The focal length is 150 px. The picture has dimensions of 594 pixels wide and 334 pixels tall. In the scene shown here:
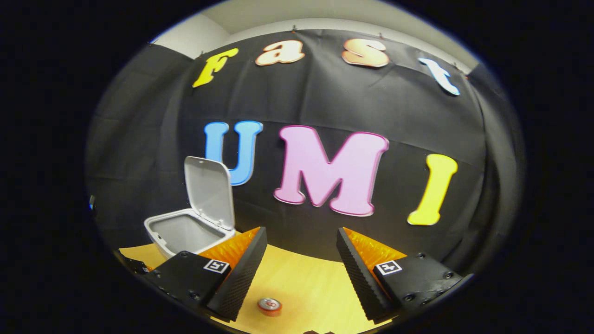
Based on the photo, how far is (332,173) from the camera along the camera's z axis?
1.362ft

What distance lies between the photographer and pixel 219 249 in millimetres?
88

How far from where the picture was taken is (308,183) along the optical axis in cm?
44.0

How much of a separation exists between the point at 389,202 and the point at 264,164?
41.9 centimetres

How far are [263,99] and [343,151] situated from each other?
13.64 inches

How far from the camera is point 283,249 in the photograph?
598 mm

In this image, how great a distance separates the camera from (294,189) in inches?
17.92

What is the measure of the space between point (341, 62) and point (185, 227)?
32.43 inches

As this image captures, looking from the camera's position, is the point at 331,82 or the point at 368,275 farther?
the point at 331,82

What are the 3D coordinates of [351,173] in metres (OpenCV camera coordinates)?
(0.150, 0.006, 0.401)

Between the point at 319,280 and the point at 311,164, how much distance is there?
0.488 meters

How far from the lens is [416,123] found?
1.107 feet

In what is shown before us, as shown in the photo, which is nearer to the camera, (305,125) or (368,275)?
(368,275)

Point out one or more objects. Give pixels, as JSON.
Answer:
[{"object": "bin", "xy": [178, 232]}, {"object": "can", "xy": [269, 307]}]

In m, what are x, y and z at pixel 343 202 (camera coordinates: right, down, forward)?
(0.133, 0.102, 0.420)

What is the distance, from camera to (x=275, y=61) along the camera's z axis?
1.456 ft

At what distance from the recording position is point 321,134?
41.4 centimetres

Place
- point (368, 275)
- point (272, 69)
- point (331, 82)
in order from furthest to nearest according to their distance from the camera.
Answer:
point (272, 69) > point (331, 82) > point (368, 275)
